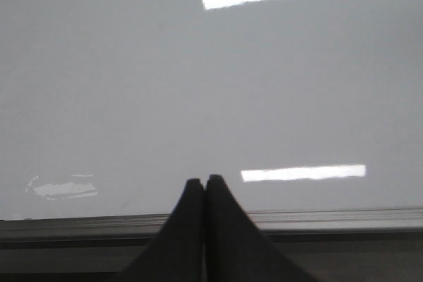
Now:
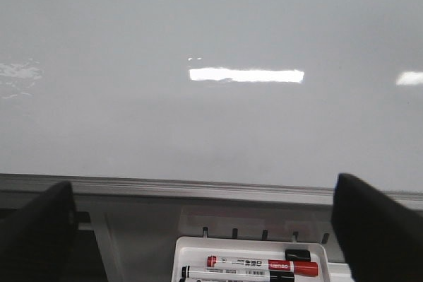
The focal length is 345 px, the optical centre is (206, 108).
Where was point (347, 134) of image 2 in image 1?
[417, 139]
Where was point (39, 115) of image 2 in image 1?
[82, 153]
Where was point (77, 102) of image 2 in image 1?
[118, 135]
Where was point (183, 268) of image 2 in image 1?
out of view
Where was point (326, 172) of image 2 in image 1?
[401, 188]
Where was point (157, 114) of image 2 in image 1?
[197, 139]
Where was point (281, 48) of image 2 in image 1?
[320, 57]
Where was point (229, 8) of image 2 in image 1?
[261, 28]
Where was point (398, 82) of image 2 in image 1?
out of view
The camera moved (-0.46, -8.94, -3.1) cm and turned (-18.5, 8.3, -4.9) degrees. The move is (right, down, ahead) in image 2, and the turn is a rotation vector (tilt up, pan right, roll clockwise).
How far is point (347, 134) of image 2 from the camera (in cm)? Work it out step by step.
Match in image 1: (417, 139)
Lens distortion: small
Corrected for the turn = (417, 139) rotated by (18.5, -8.3, 4.9) degrees = (357, 43)
Parallax in y = 43 - 134 = -91 px
Pixels from centre = 43 - 108 = -65 px
Depth = (focal length * move down - pixels from centre * move ahead) / parallax = (345 * (-8.94) - (-65) * (-3.1)) / (-91) = (-3084.3 - 201.5) / (-91) = -3285.8 / (-91) = 36.1 cm
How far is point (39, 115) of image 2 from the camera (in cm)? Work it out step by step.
Match in image 1: (82, 153)
Lens distortion: small
Corrected for the turn = (82, 153) rotated by (18.5, -8.3, 4.9) degrees = (20, 26)
Parallax in y = 26 - 115 = -89 px
Pixels from centre = 26 - 108 = -82 px
Depth = (focal length * move down - pixels from centre * move ahead) / parallax = (345 * (-8.94) - (-82) * (-3.1)) / (-89) = (-3084.3 - 254.2) / (-89) = -3338.5 / (-89) = 37.5 cm
